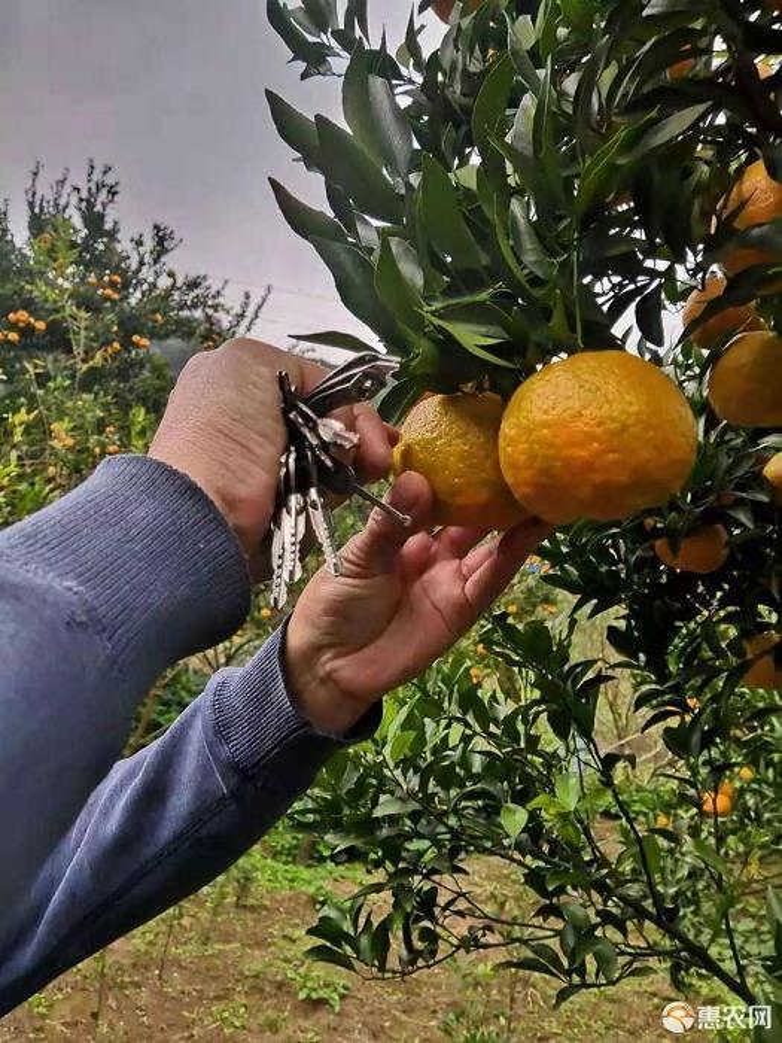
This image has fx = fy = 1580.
the citrus fruit @ (596,438) physical width: 78 mm
the ribbed cuff @ (276,723) - width: 69 mm
closer to viewer the green leaf @ (376,115) vs the ribbed cuff @ (276,723): the green leaf
